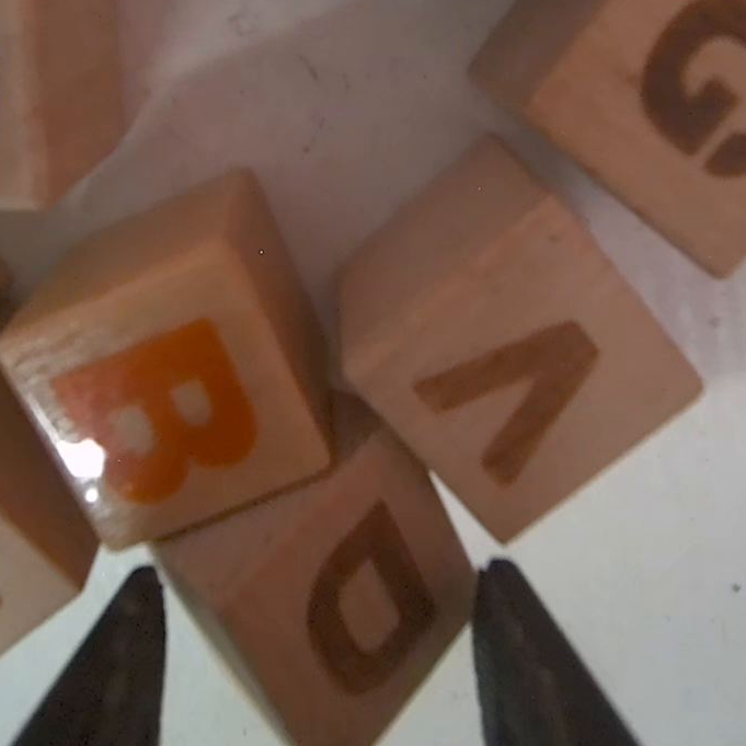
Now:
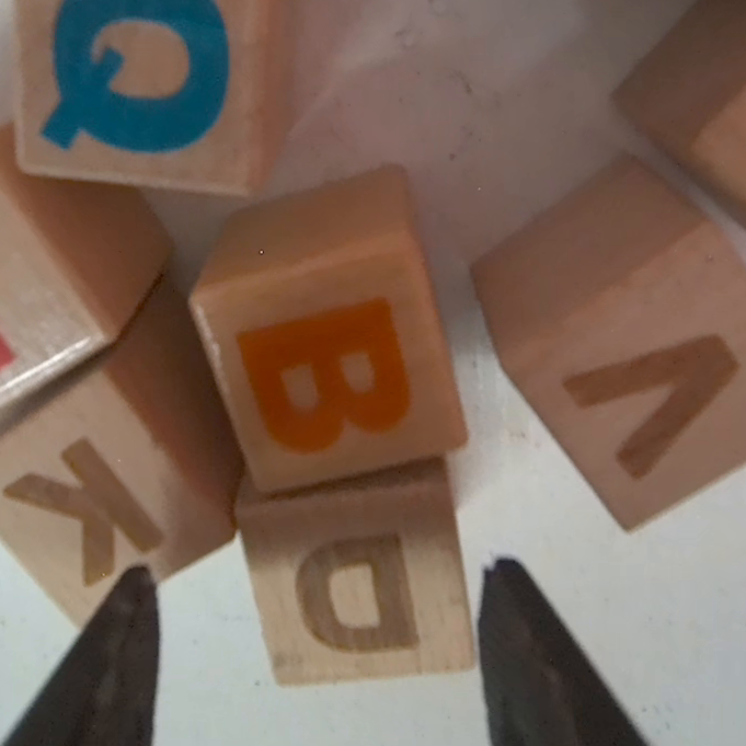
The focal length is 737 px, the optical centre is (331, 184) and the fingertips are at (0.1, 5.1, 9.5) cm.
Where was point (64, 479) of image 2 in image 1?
out of view
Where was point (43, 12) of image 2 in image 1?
out of view
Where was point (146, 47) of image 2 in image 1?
out of view
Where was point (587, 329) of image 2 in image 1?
[433, 326]
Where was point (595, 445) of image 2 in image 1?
[457, 453]
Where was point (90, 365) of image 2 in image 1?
out of view
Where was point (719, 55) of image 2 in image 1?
[558, 12]
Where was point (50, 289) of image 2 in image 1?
out of view
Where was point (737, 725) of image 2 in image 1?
[669, 726]
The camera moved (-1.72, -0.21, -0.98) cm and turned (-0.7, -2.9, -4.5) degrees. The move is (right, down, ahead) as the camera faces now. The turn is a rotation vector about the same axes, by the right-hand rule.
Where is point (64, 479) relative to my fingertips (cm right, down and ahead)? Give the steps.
Match in image 1: out of view, so can't triangulate
Depth ≈ 10.2 cm
Right of the camera ≈ -3.7 cm
Down from the camera ≈ 3.8 cm
From the fingertips = (right, down, depth) − fingertips = (-3.7, 3.8, 10.2) − (0.1, 5.1, 9.5) = (-3.8, -1.3, 0.7) cm
Between the fingers? maybe
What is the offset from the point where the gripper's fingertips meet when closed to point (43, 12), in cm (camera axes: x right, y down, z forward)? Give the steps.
Match in image 1: out of view, so can't triangulate
Depth ≈ 8.6 cm
Right of the camera = (x − centre x) × depth ÷ focal length = (43 − 331) × 8.6 ÷ 737 = -3.4 cm
Down from the camera = (y − centre y) × depth ÷ focal length = (12 − 184) × 8.6 ÷ 737 = -2.0 cm
From the fingertips = (right, down, depth) − fingertips = (-3.4, -2.0, 8.6) − (0.1, 5.1, 9.5) = (-3.5, -7.1, -0.9) cm
Between the fingers? no
